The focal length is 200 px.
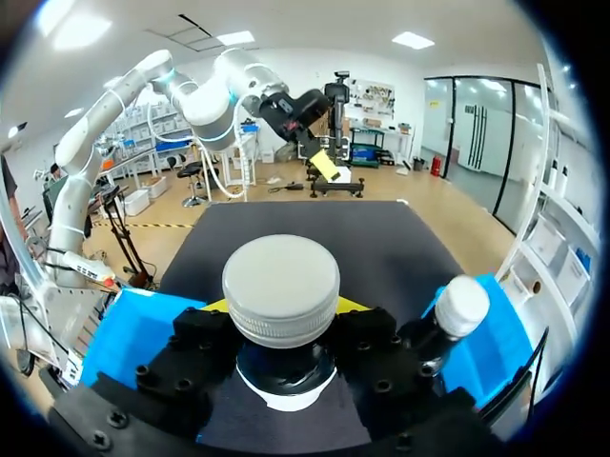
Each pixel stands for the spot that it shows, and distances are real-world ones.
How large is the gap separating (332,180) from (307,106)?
13.6cm

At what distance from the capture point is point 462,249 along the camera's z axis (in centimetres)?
152.6

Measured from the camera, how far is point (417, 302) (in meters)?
0.301

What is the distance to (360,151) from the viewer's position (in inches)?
143.66

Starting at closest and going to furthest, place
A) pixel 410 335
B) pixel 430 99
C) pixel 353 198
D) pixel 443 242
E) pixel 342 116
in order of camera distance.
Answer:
1. pixel 410 335
2. pixel 443 242
3. pixel 342 116
4. pixel 353 198
5. pixel 430 99

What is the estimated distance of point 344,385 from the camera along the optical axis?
0.194 m

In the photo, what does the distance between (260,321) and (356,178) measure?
3213mm

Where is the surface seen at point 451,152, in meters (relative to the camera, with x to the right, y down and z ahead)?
(3.227, -1.447, 3.022)

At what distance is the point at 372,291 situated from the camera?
0.335 metres

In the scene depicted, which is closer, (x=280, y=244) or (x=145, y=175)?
(x=280, y=244)

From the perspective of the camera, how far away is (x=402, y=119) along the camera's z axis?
3.677 metres

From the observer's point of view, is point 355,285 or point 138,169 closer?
point 355,285

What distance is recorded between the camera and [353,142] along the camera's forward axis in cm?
360.6

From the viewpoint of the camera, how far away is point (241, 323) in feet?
0.220

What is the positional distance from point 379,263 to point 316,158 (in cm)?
26.3

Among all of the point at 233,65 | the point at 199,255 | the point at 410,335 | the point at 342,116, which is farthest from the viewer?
the point at 342,116

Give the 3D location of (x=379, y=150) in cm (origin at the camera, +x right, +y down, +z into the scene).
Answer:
(176.0, -148.7, 370.1)

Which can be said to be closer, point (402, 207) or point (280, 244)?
point (280, 244)

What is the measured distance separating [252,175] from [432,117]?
417.4cm

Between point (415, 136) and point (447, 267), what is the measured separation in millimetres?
4820

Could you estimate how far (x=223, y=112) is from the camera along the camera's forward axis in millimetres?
347

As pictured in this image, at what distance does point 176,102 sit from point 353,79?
4.186 metres

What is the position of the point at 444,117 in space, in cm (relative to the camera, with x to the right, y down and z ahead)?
(320.7, -225.5, 295.5)
